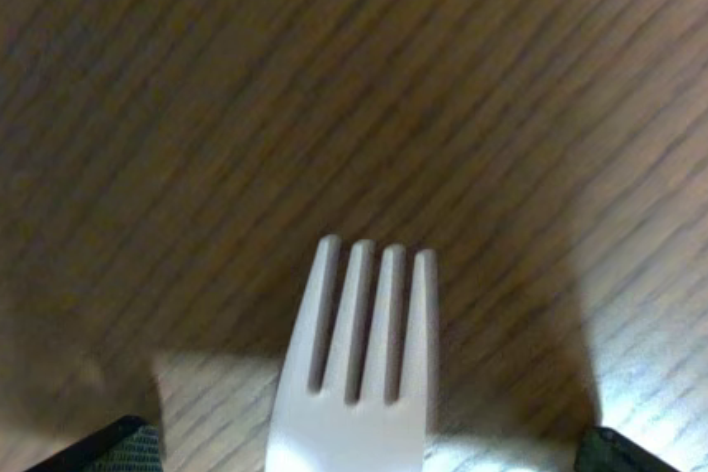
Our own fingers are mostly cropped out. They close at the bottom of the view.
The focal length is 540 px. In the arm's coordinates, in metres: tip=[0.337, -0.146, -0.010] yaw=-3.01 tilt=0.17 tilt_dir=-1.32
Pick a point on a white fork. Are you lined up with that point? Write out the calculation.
White fork: pixel (345, 443)
Spot straight below the gripper: (363, 466)
Gap right in the picture: about -0.003 m
Gap up in the picture: about 0.008 m
Picture right, in the arm's axes = (cos(yaw), sin(yaw)) = (cos(-3.01), sin(-3.01)) = (-0.991, -0.131)
Picture up, in the arm's axes = (-sin(yaw), cos(yaw)) = (0.131, -0.991)
Move = gap right * picture right + gap up * picture up = -0.003 * (-0.991, -0.131) + 0.008 * (0.131, -0.991) = (0.004, -0.008) m
Target = tip + move = (0.337, -0.146) + (0.004, -0.008) = (0.341, -0.154) m
Length of the move = sqrt(0.004^2 + (-0.008)^2) = 0.009 m
Lined up (within 0.02 m)? 0.009 < 0.02, so yes
